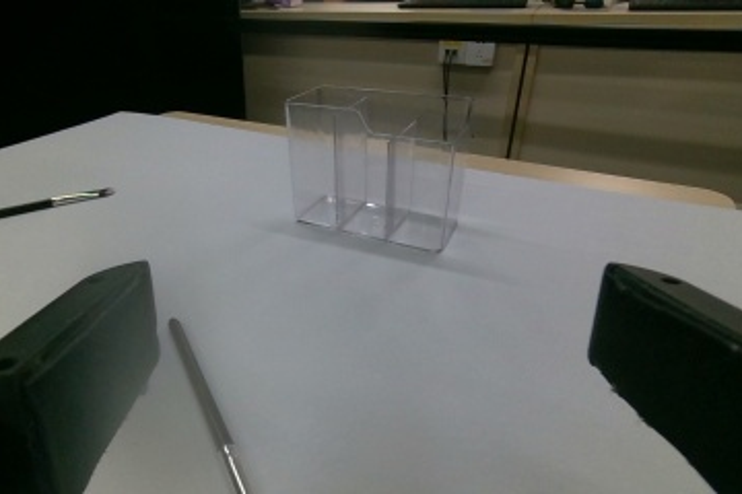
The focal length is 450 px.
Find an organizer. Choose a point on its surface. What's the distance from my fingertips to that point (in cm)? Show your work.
Where the fingertips would meet: at (366, 280), depth ≈ 11.2 cm
Organizer: at (376, 138), depth ≈ 30.8 cm
Forward = object depth - fingertip depth = 30.8 - 11.2 = 19.6 cm
Right of the fingertips ≈ 2.3 cm
Down from the fingertips ≈ -8.3 cm
Distance = √(forward² + right² + down²) = √(19.6² + 2.3² + (-8.3)²) = 21.4 cm
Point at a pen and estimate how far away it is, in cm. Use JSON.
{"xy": [66, 200], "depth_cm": 42.2}
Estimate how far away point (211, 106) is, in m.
1.450
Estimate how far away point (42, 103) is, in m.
1.037
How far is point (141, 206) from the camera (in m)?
0.409
